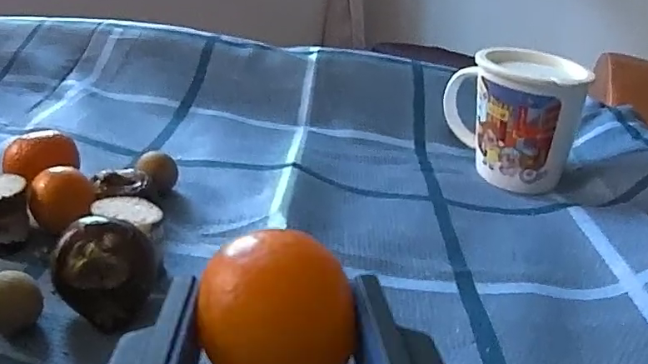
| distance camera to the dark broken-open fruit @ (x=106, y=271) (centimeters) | 17.8 |
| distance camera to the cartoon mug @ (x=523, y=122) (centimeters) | 33.4 |
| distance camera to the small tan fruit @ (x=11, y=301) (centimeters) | 16.7 |
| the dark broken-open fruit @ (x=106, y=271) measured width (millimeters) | 42 |
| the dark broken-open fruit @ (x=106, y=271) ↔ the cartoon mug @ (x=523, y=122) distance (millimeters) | 296 |
